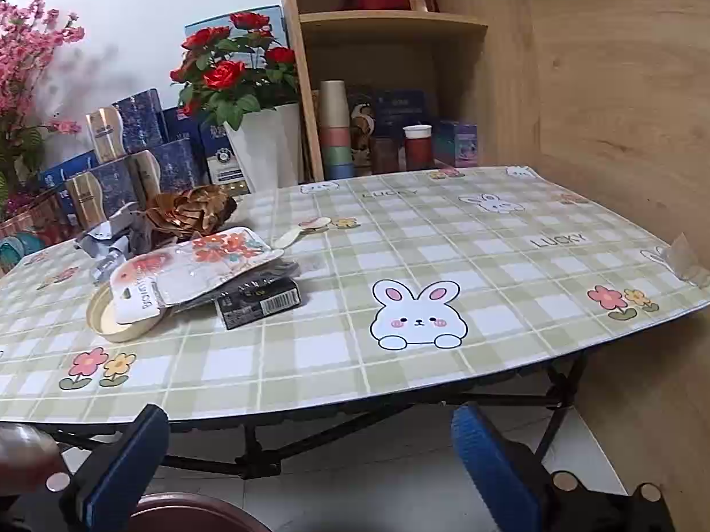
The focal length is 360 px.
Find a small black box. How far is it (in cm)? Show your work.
Pixel: (260, 301)
Edges: (220, 314), (297, 287)
Size in the image = sqrt((297 - 220)^2 + (314 - 287)^2) = 82 px
True size: about 6.5 cm
Depth = focal length * true size / size in the image = 360 * 6.5 / 82 = 28.5 cm
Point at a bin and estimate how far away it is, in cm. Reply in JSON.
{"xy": [174, 522], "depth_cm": 32.0}
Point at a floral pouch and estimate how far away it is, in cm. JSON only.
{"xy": [191, 269], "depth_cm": 32.0}
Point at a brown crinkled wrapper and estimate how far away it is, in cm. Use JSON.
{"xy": [191, 212], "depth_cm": 38.3}
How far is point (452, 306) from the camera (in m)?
0.26
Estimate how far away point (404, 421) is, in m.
0.75
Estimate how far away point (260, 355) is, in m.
0.25
